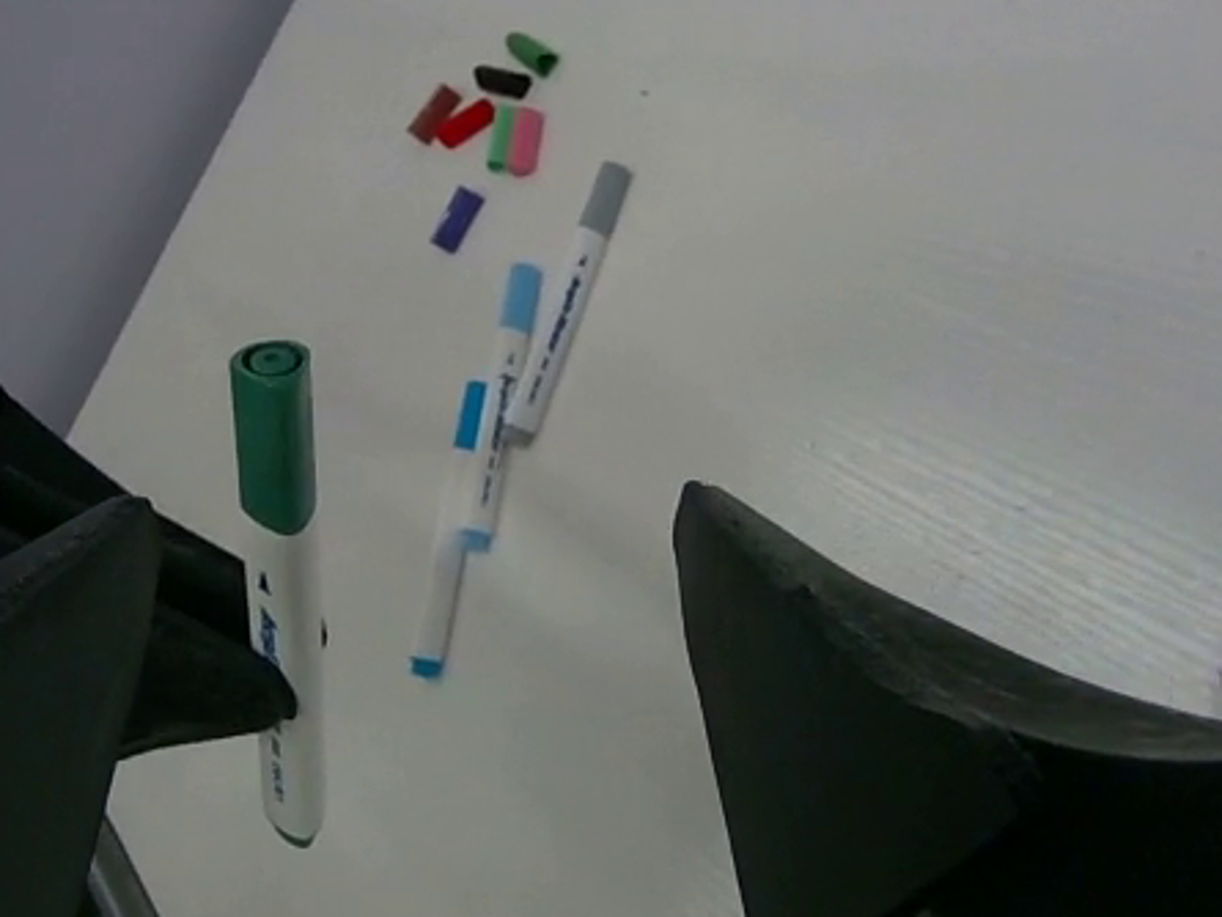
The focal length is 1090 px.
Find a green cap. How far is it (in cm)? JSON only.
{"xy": [267, 372], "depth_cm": 15.9}
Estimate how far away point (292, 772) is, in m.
0.209
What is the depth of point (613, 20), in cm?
48.2
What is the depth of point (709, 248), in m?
0.403
